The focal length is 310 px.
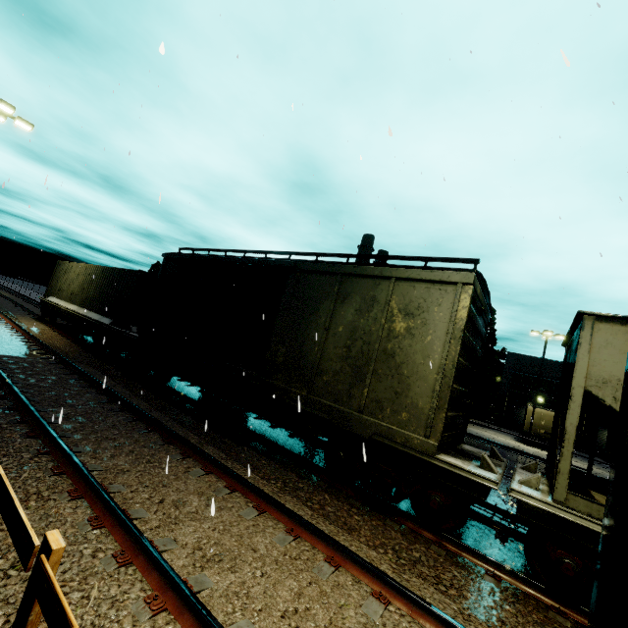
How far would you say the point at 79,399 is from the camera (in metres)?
7.76

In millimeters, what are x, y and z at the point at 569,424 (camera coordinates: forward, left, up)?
(4633, -3771, -1629)

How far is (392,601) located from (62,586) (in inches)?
136

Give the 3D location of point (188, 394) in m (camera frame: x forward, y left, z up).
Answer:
(11.38, 4.54, -2.93)

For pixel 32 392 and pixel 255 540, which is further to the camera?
pixel 32 392

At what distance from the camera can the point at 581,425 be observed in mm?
37281

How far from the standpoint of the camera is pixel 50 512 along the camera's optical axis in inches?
145

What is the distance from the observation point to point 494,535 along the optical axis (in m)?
6.50

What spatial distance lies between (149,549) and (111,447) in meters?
3.18

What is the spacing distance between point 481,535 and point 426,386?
3438mm

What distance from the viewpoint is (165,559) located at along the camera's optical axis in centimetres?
317

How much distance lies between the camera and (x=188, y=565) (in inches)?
137

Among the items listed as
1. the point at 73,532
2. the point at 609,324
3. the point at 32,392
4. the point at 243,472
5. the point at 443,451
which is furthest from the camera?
the point at 32,392

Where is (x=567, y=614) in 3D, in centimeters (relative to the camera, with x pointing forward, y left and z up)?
(436, -352, -418)

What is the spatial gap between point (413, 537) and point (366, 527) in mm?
859

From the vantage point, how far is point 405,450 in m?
5.78

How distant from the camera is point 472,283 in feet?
19.0

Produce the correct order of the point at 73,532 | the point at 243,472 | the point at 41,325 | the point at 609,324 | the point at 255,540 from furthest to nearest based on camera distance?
the point at 41,325
the point at 243,472
the point at 609,324
the point at 255,540
the point at 73,532

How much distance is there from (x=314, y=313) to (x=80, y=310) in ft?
47.9

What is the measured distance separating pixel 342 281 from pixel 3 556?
21.5ft

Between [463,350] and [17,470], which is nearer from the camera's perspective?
[17,470]

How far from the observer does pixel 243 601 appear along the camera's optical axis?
3.22m
